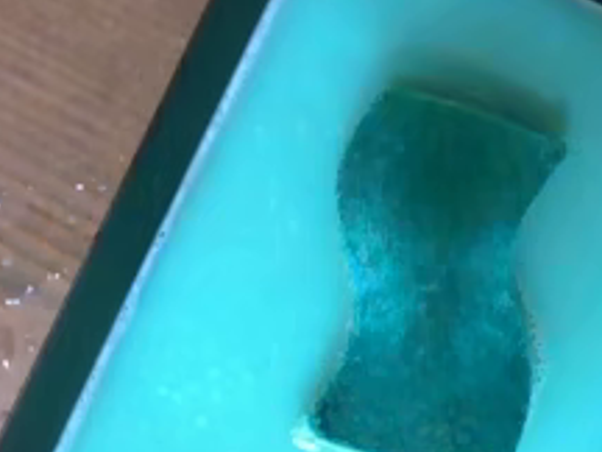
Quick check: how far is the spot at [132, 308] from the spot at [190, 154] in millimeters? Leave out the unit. 53
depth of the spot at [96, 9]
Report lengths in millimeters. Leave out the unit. 326
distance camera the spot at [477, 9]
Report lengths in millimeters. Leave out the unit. 310
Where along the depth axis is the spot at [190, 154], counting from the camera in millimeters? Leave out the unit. 314
